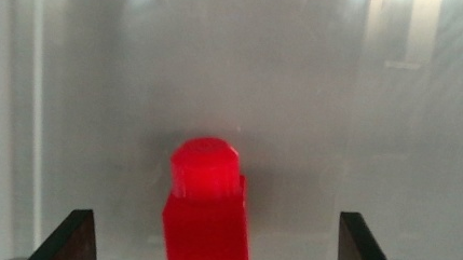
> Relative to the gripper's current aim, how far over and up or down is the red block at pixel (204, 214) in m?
left 0.003 m / up 0.016 m
